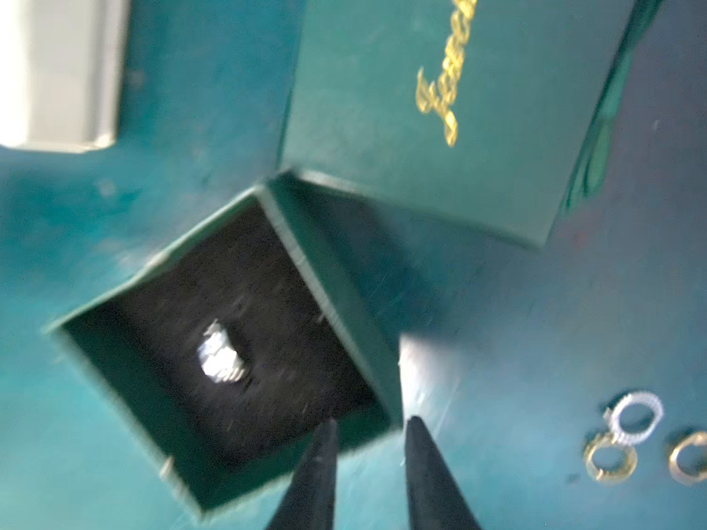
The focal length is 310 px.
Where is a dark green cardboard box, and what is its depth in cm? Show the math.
Pixel: (363, 145)
Opposite edges: (301, 44), (588, 124)
Size in the image = sqrt((588 - 301)^2 + (124 - 44)^2) = 298 px
True size: about 8.1 cm
Depth = focal length * true size / size in the image = 310 * 8.1 / 298 = 8.4 cm
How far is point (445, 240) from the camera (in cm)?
11.6
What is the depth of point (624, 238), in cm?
11.2
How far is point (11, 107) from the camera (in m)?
0.081
